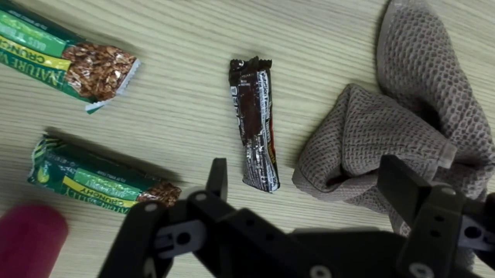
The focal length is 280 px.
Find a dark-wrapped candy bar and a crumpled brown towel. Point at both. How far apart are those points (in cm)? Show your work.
Dark-wrapped candy bar: pixel (255, 123), depth ~ 23.4 cm
Crumpled brown towel: pixel (391, 131), depth ~ 21.9 cm
Difference in the image plane ~ 10.5 cm
Depth difference = 23.4 - 21.9 = 1.5 cm
Total distance = sqrt(difference in the image plane**2 + depth difference**2) = sqrt(10.5**2 + 1.5**2) = 10.6 cm
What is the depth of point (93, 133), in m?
0.25
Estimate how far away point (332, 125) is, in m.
0.26
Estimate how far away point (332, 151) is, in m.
0.26
